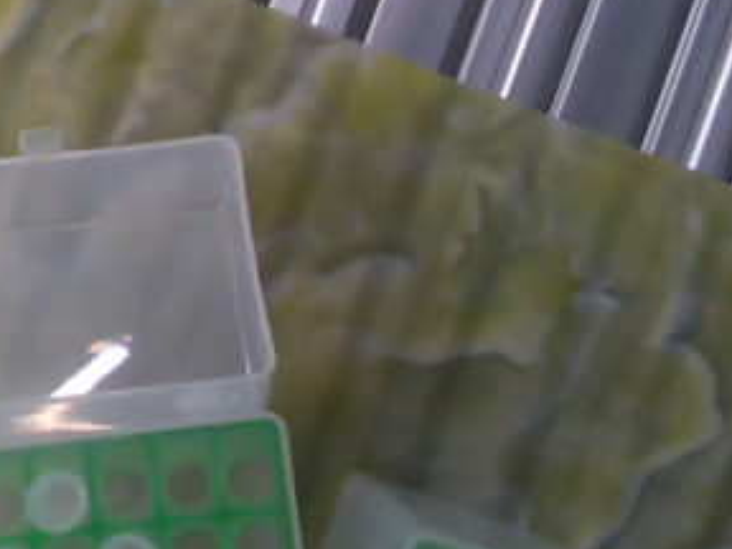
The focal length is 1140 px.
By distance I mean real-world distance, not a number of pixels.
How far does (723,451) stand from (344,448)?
0.490 feet

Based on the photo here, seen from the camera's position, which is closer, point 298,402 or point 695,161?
point 298,402

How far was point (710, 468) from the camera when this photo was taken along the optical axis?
18.63 inches

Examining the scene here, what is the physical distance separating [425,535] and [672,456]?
179 mm

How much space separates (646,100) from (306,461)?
19.5 centimetres

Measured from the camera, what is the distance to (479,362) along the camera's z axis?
45.7 cm

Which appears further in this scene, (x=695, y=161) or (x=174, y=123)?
(x=695, y=161)

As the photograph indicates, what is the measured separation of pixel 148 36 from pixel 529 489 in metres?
0.229

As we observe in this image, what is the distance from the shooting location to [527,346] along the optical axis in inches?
18.11

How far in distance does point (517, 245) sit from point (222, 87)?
0.130 meters

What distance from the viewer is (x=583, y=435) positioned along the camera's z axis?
0.464 metres

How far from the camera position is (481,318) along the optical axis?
0.457 m

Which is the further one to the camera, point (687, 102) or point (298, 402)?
point (687, 102)

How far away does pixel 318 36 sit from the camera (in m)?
0.444

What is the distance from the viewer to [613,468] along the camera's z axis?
466 millimetres

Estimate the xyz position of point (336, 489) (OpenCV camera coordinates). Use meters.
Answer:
(-0.011, 0.083, 0.447)

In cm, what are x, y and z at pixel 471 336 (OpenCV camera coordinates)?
(4.1, 2.4, 45.6)

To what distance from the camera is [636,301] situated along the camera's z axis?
468mm

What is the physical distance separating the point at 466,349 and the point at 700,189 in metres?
0.112

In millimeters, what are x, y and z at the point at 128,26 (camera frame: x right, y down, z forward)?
(-90, -95, 430)

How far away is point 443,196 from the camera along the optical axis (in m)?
0.454
